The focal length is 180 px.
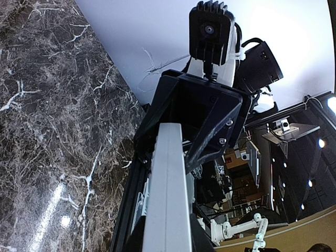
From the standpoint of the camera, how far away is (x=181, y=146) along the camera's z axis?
0.405 feet

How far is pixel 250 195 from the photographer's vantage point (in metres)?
4.53

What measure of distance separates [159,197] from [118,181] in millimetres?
379

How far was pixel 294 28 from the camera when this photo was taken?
1.695 ft

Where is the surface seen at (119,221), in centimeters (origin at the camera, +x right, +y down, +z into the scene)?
(-10.3, 22.3, 37.8)

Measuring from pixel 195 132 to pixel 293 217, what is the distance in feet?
18.55

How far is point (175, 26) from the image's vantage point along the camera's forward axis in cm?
58.3

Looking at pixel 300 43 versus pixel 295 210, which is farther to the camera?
pixel 295 210

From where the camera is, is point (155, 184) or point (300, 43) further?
point (300, 43)

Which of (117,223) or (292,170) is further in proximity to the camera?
(292,170)

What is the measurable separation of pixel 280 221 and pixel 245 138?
85.58 inches

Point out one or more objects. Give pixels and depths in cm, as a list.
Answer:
- remote (167, 189): 8.9 cm

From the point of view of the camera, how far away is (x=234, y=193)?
4684mm

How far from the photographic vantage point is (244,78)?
21.3 cm

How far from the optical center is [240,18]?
53.5 centimetres

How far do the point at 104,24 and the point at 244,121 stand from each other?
63.9 cm

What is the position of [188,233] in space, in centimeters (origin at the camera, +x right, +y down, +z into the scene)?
(1.0, 4.4, 6.5)

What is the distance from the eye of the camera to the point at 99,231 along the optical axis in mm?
311
